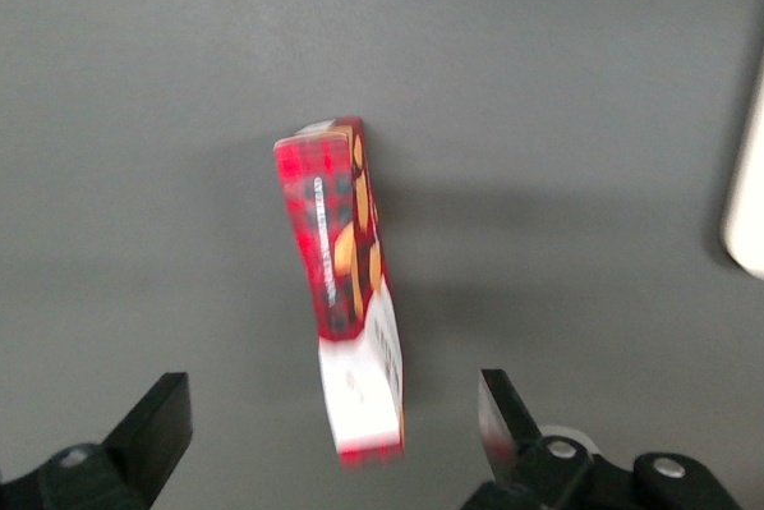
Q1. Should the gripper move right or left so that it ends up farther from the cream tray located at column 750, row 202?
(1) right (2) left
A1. (2)

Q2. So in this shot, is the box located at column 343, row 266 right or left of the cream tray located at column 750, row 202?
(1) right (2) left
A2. (2)

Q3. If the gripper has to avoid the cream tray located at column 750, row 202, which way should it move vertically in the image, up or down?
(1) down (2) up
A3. (1)

